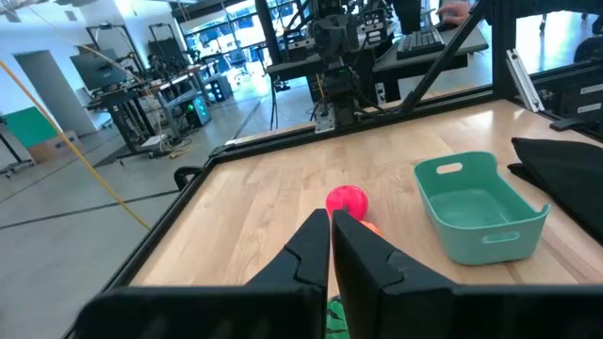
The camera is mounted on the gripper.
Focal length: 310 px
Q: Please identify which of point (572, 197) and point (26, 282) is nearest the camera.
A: point (572, 197)
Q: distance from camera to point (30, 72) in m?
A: 4.80 m
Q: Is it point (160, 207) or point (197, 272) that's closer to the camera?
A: point (197, 272)
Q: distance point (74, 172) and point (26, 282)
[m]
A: 2.89 m
